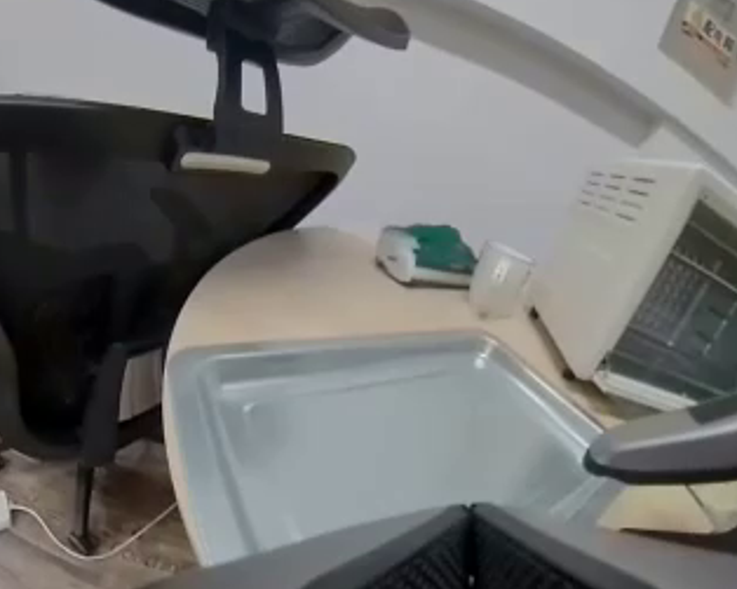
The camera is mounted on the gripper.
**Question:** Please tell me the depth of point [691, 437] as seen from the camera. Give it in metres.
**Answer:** 0.090 metres

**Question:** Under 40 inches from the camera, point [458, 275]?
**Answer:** Yes

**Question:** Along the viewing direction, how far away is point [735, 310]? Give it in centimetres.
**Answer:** 29.6 centimetres

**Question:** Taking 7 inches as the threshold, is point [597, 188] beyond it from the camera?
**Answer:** Yes

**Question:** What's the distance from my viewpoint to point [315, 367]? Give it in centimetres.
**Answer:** 25.9 centimetres

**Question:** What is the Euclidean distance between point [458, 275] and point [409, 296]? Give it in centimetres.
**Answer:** 10.4 centimetres

